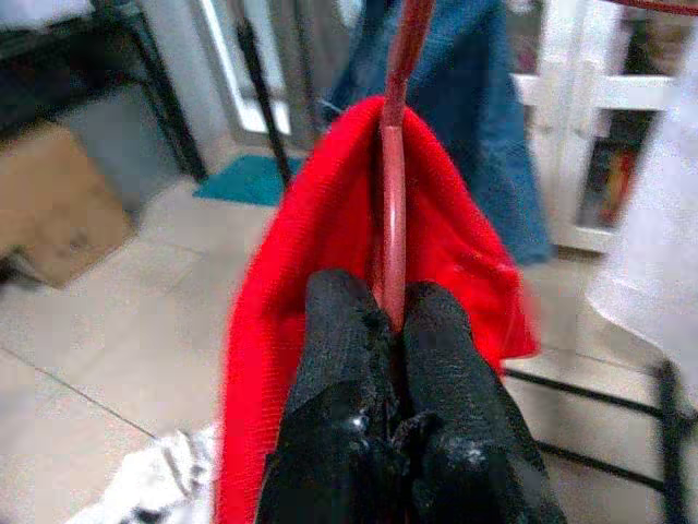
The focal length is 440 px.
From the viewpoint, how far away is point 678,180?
49.9 cm

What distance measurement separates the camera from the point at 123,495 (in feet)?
2.709

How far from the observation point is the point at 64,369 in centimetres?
113.3

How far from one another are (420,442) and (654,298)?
25.69 inches

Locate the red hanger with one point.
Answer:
(393,207)

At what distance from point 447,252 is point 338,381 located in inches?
3.41

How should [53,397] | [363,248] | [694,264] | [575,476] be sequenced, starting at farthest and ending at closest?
[53,397]
[575,476]
[694,264]
[363,248]

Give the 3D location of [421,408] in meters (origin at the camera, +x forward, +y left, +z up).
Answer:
(0.062, -0.010, -0.021)

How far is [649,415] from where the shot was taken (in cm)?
83.8

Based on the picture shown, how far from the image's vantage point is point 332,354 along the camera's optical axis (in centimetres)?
6.7

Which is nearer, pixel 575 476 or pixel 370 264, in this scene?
pixel 370 264

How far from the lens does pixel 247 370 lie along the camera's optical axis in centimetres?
9.2

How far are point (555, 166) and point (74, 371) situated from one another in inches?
49.86

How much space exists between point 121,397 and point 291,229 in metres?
1.108

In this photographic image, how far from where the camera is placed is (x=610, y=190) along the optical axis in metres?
1.027

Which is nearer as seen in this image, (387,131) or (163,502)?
(387,131)

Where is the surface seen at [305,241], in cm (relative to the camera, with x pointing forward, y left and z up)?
(10.5, 1.0, 0.4)

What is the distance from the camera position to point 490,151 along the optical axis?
1.340 feet
